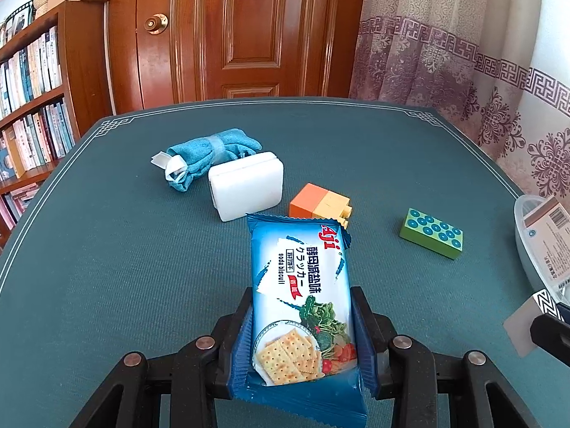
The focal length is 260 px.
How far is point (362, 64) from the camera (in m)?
0.584
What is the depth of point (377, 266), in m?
0.197
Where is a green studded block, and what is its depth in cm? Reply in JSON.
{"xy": [423, 229], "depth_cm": 21.0}
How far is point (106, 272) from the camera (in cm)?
16.3
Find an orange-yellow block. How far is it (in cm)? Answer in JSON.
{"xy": [314, 202], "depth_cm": 19.6}
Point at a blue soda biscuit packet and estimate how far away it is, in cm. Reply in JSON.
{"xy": [305, 370], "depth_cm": 9.0}
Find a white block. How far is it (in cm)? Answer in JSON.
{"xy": [247, 185], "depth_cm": 20.0}
